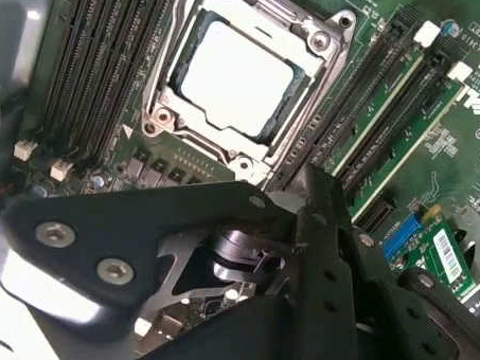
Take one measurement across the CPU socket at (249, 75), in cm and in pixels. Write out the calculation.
Actual size ≈ 7.6 cm
Opposite edges: (165, 41), (318, 104)
Apparent size = √((318 − 165)² + (104 − 41)²) = 165 px
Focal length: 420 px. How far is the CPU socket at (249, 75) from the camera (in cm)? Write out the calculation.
Depth = focal length × actual size ÷ apparent size = 420 × 7.6 ÷ 165 = 19.3 cm
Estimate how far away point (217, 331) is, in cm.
7.7
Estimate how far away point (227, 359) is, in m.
0.072
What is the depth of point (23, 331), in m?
0.073
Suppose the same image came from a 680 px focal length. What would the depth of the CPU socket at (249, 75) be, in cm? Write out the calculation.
Depth = focal length × actual size ÷ apparent size = 680 × 7.6 ÷ 165 = 31.3 cm
